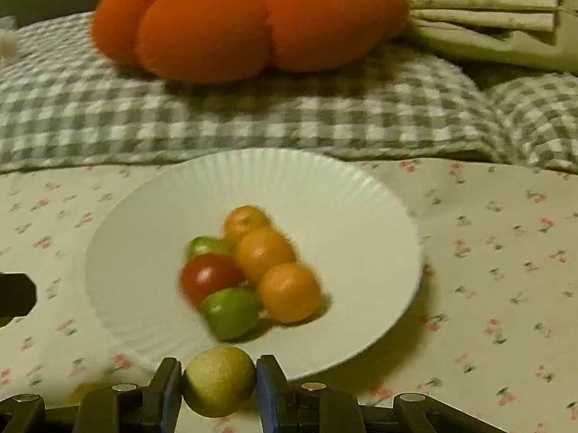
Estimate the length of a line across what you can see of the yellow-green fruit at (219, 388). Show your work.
Actual size ≈ 2.2 cm
Endpoints: (219, 345), (219, 417)
Apparent size = 417 − 345 = 72 px
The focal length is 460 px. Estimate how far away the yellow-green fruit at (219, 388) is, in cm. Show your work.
Distance from the camera = focal length × actual size ÷ apparent size = 460 × 2.2 ÷ 72 = 14.1 cm
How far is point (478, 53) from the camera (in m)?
0.456
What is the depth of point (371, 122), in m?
0.383
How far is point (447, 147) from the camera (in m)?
0.348
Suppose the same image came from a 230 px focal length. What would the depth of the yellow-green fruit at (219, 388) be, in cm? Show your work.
Distance from the camera = focal length × actual size ÷ apparent size = 230 × 2.2 ÷ 72 = 7.0 cm
